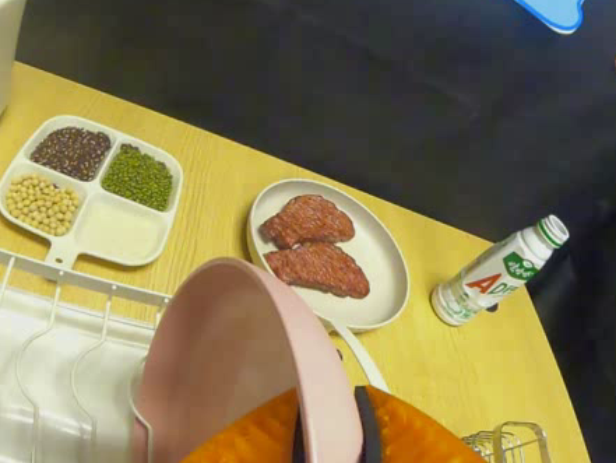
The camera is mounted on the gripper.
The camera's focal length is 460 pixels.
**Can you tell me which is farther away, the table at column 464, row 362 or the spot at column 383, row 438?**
The table at column 464, row 362 is the more distant one.

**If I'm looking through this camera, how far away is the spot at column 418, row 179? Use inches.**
I'd say 27.5in.

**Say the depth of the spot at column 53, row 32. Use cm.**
The camera is 44.6cm from the spot at column 53, row 32.

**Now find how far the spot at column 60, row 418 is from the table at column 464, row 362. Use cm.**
Just about 44.8cm.

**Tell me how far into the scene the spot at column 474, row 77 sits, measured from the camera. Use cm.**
It's roughly 55.9cm from the lens.

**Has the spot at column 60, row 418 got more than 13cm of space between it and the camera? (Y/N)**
Y.

